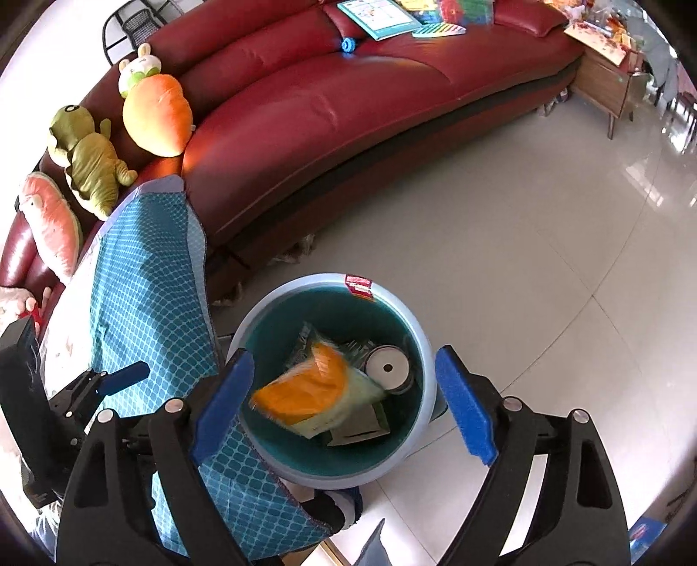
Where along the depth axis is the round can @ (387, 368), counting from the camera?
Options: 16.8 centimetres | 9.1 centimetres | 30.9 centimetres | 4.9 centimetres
30.9 centimetres
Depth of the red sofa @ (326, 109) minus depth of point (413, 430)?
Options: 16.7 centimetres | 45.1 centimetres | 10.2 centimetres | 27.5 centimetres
27.5 centimetres
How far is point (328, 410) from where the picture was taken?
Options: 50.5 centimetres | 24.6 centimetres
24.6 centimetres
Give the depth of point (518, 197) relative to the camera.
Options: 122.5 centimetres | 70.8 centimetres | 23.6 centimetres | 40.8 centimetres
70.8 centimetres
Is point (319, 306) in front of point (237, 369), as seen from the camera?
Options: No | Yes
No
